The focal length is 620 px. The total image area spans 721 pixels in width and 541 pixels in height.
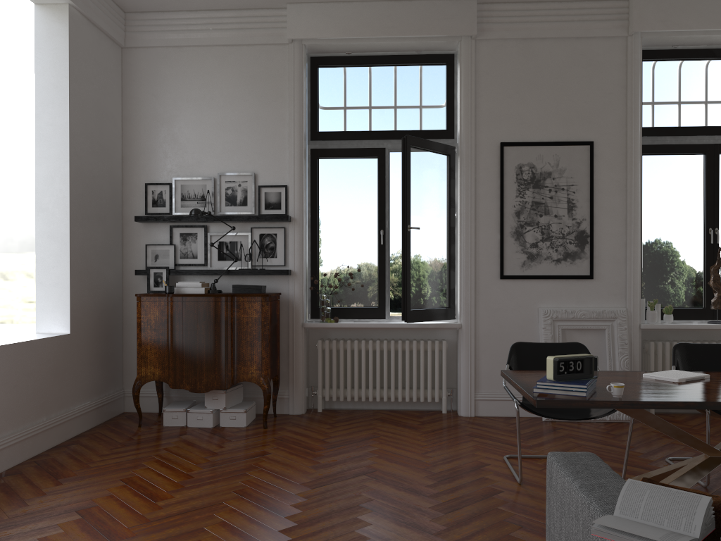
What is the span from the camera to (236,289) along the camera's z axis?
584 centimetres

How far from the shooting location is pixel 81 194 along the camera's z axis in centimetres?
545

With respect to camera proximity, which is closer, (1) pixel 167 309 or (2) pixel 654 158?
(1) pixel 167 309

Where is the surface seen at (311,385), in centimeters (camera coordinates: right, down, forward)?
(-51, 107, 656)

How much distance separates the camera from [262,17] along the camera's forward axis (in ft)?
20.1

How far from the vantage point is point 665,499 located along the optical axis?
1732mm

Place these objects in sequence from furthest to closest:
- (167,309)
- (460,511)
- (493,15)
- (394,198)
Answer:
1. (394,198)
2. (493,15)
3. (167,309)
4. (460,511)

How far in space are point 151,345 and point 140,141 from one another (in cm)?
211

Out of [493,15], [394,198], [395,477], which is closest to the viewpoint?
[395,477]

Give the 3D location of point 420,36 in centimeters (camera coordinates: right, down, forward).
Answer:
(57, -236, 596)

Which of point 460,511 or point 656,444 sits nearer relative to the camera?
point 460,511

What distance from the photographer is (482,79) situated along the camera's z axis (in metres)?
6.06

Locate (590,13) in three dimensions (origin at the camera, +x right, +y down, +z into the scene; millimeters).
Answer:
(2194, -2579, 5957)

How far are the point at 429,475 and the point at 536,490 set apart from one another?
0.71m

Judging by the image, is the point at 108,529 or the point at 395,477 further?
the point at 395,477

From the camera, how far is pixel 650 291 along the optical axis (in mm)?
6261

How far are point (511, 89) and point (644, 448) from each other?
3.45m

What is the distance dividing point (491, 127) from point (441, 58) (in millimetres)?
932

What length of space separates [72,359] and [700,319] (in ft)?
19.4

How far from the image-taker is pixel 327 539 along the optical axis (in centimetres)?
321

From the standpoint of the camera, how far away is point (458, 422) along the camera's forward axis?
5829 millimetres

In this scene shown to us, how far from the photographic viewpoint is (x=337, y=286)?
617cm

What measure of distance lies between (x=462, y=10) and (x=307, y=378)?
3.93m
